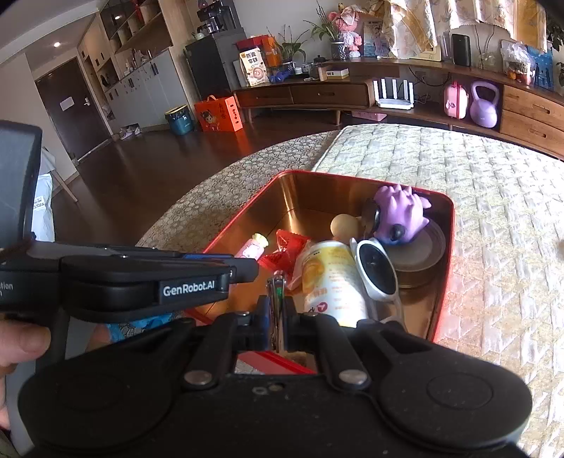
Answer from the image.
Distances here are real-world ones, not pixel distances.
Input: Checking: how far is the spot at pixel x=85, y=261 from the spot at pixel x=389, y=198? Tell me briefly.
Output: About 19.6cm apart.
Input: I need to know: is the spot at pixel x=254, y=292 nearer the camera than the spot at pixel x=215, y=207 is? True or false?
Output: true
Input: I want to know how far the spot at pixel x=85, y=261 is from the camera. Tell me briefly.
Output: The camera is 7.9cm from the spot at pixel x=85, y=261.
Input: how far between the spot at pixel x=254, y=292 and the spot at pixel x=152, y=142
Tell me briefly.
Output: The distance is about 313.9cm.
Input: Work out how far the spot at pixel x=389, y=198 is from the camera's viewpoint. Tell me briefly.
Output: Roughly 18.8cm.
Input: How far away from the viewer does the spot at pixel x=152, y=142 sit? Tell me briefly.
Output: About 273.9cm from the camera.
